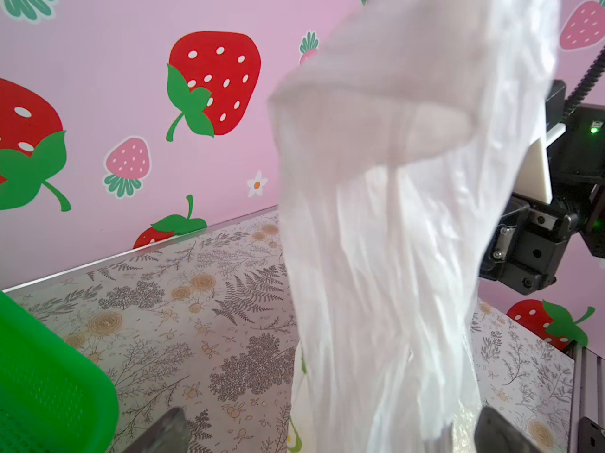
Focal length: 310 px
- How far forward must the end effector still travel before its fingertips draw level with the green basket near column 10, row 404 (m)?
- roughly 0.170 metres
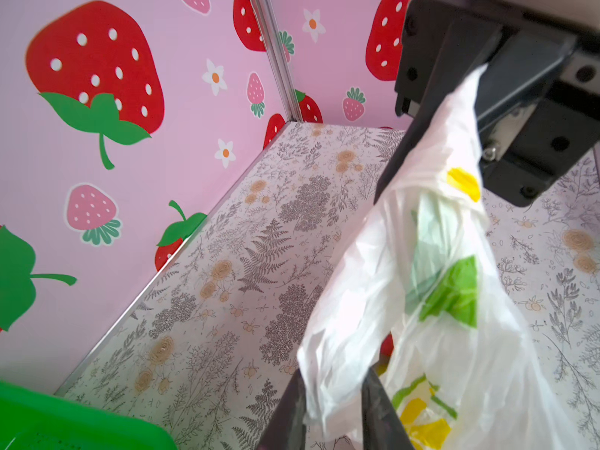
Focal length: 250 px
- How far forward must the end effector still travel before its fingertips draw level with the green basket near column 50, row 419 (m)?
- roughly 0.111 metres
